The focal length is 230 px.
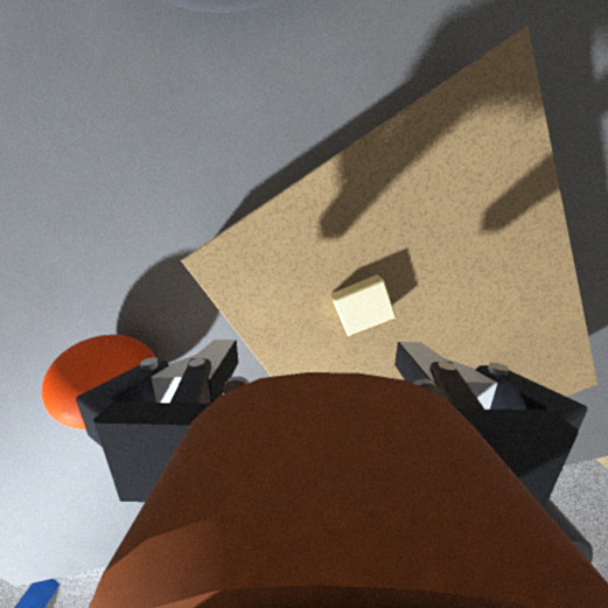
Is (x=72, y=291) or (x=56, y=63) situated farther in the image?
(x=72, y=291)

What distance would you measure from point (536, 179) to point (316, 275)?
110 mm

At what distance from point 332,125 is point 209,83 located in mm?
66

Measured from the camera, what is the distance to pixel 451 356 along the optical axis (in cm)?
14.3

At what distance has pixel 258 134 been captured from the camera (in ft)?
0.414

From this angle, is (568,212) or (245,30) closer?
(245,30)

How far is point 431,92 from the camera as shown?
0.321ft

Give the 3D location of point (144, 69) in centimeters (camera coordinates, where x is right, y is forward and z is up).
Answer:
(-8.1, 11.5, 11.8)

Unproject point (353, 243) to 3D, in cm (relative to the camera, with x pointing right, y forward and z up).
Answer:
(2.4, 11.8, 3.0)

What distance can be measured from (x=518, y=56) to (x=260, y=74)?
11.1cm

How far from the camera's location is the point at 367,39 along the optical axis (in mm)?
114

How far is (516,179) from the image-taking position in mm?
110

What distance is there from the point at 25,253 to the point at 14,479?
0.235 metres

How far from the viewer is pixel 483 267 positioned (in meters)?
0.125

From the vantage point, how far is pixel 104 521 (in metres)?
0.240

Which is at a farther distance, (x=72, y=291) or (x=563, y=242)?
(x=72, y=291)

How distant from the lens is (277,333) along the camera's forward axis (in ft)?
0.441

